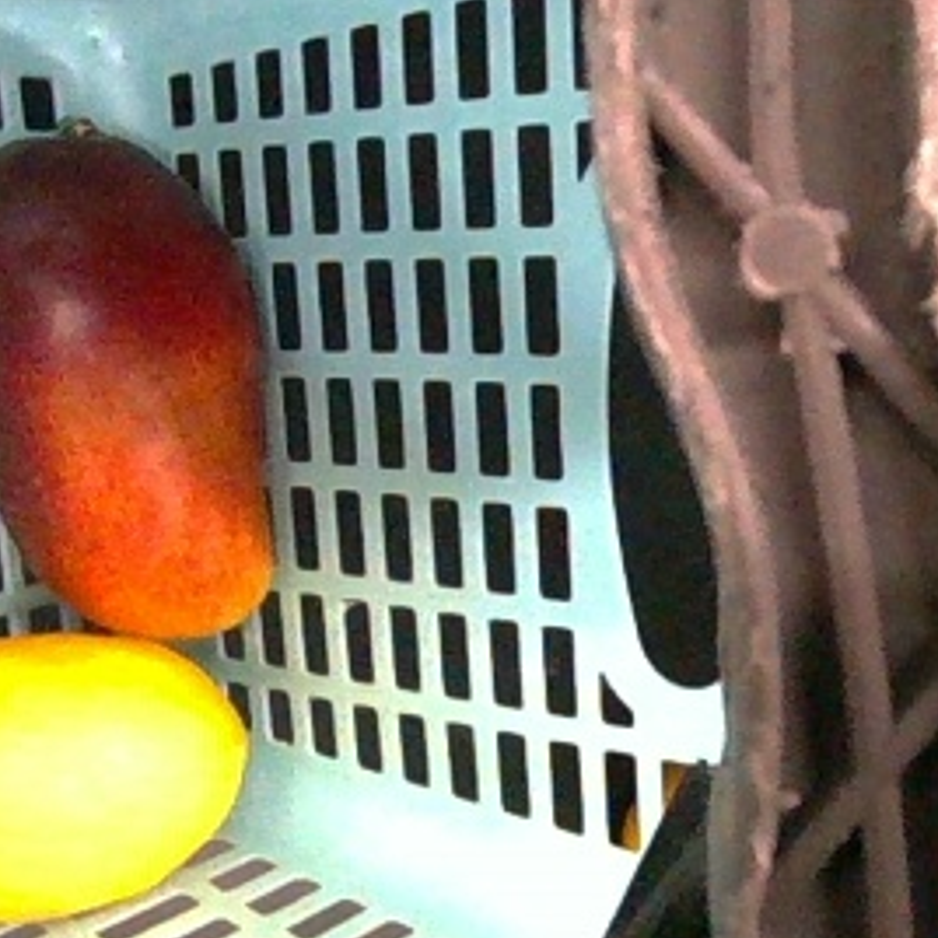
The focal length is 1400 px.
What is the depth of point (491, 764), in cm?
31.7
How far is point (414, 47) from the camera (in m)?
0.286
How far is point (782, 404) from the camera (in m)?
0.068
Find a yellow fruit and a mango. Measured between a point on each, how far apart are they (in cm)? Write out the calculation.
Yellow fruit: at (47, 771), depth ~ 28.6 cm
Mango: at (110, 323), depth ~ 28.5 cm
Difference in the image plane ~ 9.3 cm
Depth difference = 28.6 - 28.5 = 0.1 cm
Straight-line distance = sqrt(difference in the image plane**2 + depth difference**2) = sqrt(9.3**2 + 0.1**2) = 9.3 cm
